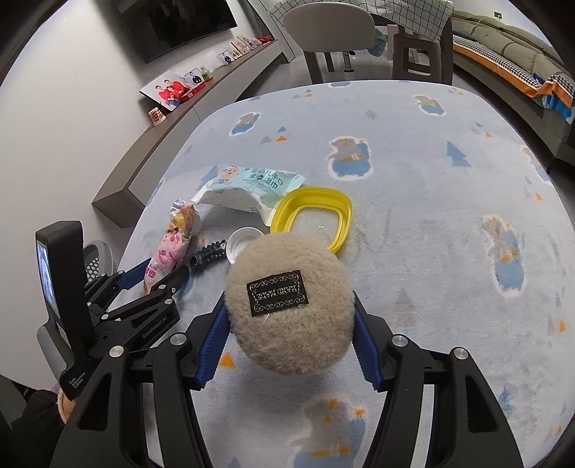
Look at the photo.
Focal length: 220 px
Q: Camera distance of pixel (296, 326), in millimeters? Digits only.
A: 86
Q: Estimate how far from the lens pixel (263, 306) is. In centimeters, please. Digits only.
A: 9.1
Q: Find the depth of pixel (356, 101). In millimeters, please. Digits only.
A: 324
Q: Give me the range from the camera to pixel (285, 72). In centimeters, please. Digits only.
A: 191.2
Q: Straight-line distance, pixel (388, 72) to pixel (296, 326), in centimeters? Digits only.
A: 241.9
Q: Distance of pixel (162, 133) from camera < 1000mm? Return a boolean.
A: true
